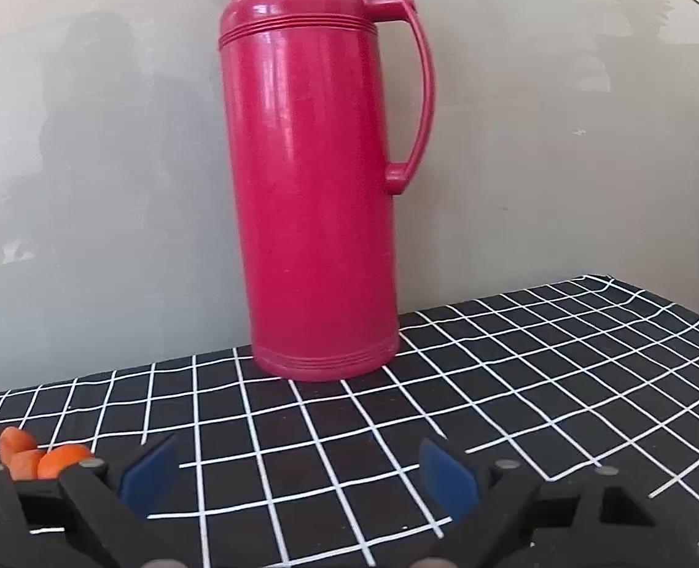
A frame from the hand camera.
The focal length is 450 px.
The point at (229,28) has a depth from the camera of 0.304 m.
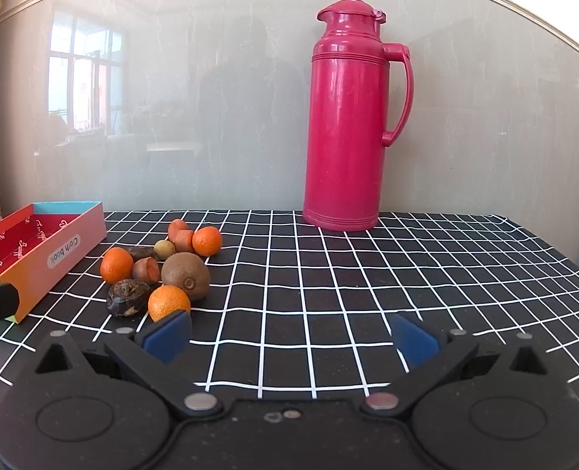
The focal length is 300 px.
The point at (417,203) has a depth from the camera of 0.609 m.
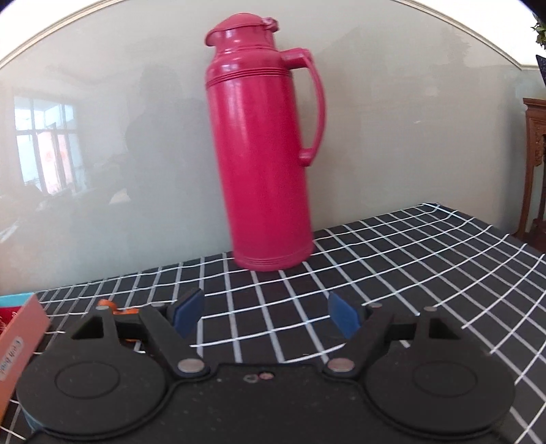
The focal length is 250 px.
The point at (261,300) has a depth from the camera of 0.307 m.
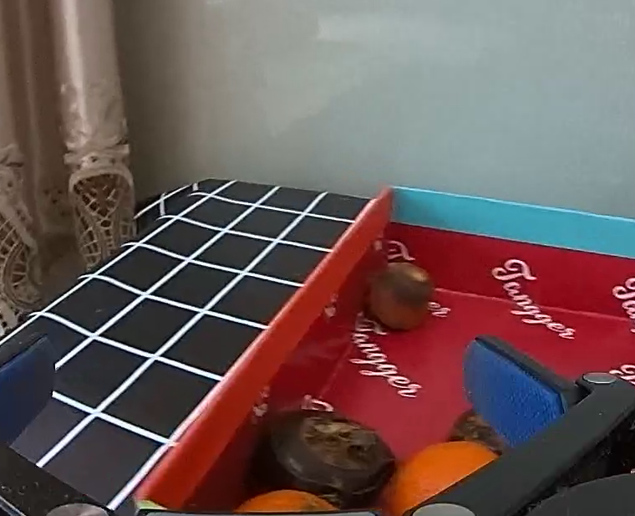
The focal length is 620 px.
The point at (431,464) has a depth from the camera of 0.186 m.
